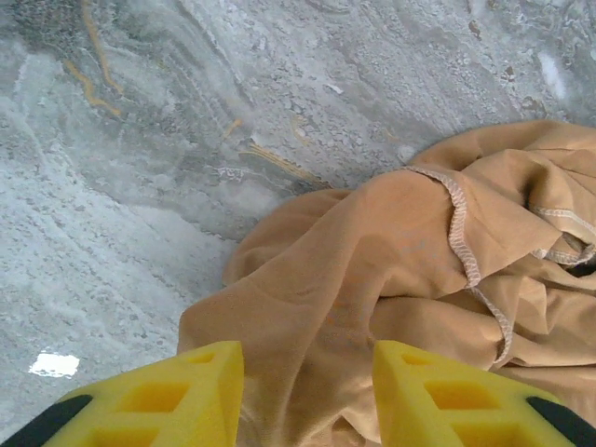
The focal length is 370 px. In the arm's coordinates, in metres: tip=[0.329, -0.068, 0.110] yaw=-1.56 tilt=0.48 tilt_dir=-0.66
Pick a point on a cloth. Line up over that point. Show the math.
Cloth: pixel (450, 256)
Going straight down, the gripper lands at: (283, 327)
Error right in the image ≈ 0.088 m
Error up in the image ≈ 0.014 m
Image right, in the arm's axes = (cos(yaw), sin(yaw)) = (cos(-1.56), sin(-1.56)) = (0.011, -1.000)
Image up, in the arm's axes = (-sin(yaw), cos(yaw)) = (1.000, 0.011)
Move = error right × image right + error up × image up = 0.088 × (0.011, -1.000) + 0.014 × (1.000, 0.011) = (0.015, -0.088) m
Goal = tip + move = (0.329, -0.068) + (0.015, -0.088) = (0.344, -0.156) m
Distance to move = √(0.015² + (-0.088)²) = 0.089 m
Lined up to begin with (within 0.02 m)? 0.089 ≥ 0.02, so no
